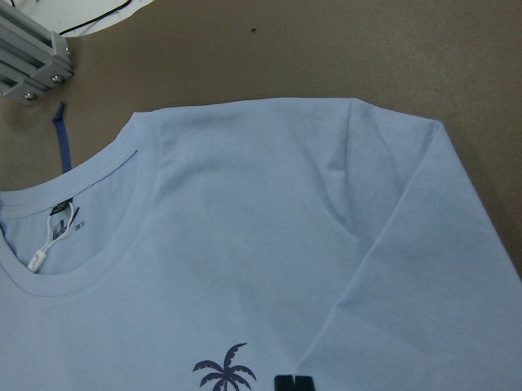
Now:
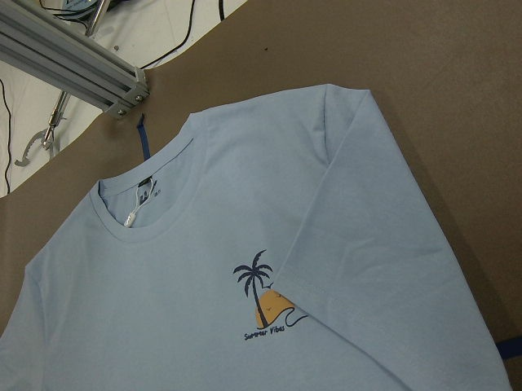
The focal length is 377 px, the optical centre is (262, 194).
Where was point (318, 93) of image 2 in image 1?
[337, 111]
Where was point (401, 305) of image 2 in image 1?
out of view
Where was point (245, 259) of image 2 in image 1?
[212, 352]
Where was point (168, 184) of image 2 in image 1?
[96, 215]
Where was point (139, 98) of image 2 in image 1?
[57, 78]
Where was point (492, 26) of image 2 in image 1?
out of view
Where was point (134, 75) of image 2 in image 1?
[49, 44]
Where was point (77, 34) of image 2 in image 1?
out of view
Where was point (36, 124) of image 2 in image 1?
out of view
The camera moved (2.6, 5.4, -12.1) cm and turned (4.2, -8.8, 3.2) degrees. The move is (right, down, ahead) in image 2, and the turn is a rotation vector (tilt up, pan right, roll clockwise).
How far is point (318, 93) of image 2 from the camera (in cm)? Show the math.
Match in image 1: (337, 111)
Lens distortion: small
With the camera's turn undone = (337, 111) rotated by (-4.2, 8.8, -3.2) degrees = (394, 131)
Parallax in x = 394 - 318 = 76 px
Pixels from centre = 394 - 262 = 132 px
Depth = (focal length · move right - pixels from centre · move ahead) / parallax = (377 · 2.6 - 132 · (-12.1)) / 76 = (980.2 - (-1597.2)) / 76 = 2577.4 / 76 = 33.9 cm
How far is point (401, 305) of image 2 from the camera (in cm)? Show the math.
Match in image 1: out of view, so can't triangulate
Estimated depth ≈ 26.5 cm
